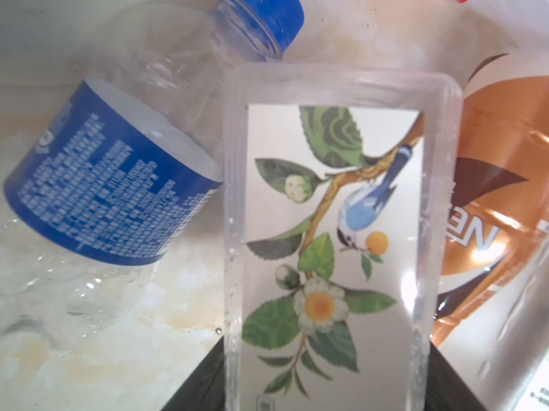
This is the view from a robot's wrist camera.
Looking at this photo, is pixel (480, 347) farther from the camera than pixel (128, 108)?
yes

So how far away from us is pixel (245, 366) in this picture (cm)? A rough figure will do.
7

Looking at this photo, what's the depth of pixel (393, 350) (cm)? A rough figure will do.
6

